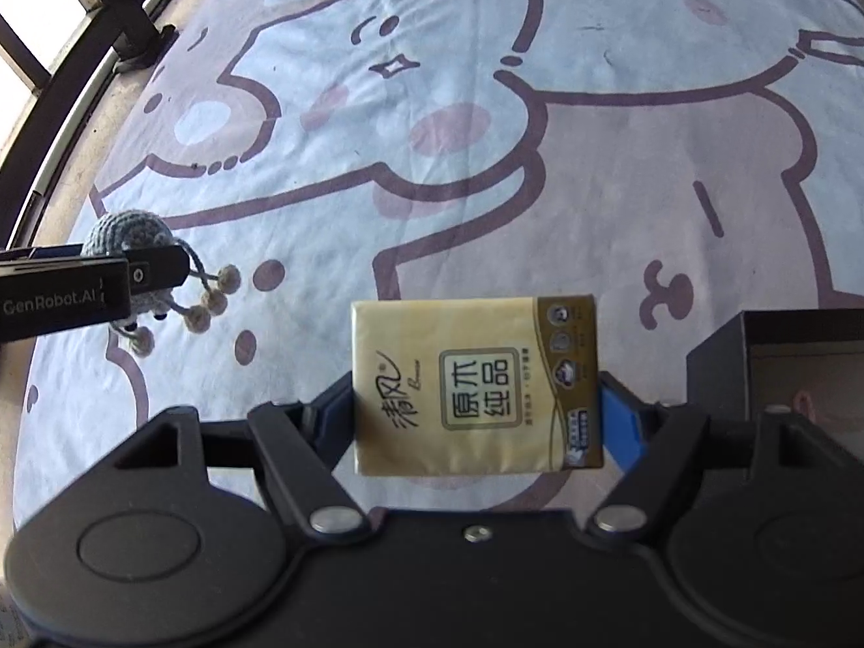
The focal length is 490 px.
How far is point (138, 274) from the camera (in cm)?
14.8
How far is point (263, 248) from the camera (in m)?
0.271
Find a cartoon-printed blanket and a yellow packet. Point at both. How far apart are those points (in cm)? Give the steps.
Cartoon-printed blanket: pixel (662, 118), depth ~ 27.9 cm
Yellow packet: pixel (463, 385), depth ~ 11.9 cm
Difference in the image plane ~ 16.7 cm
Depth difference = 27.9 - 11.9 = 16.0 cm
Distance = sqrt(difference in the image plane**2 + depth difference**2) = sqrt(16.7**2 + 16.0**2) = 23.1 cm
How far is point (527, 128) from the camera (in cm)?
28.4
